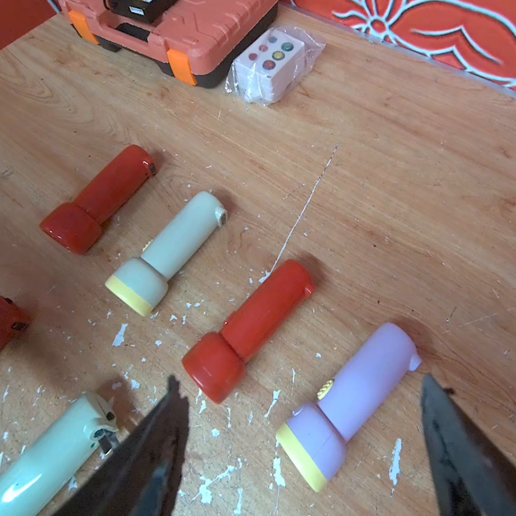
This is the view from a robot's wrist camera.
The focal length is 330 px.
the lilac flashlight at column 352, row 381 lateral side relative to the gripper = right
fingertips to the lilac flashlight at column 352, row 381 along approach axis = 112 millimeters
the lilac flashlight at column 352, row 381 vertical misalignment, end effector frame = down 129 millimeters
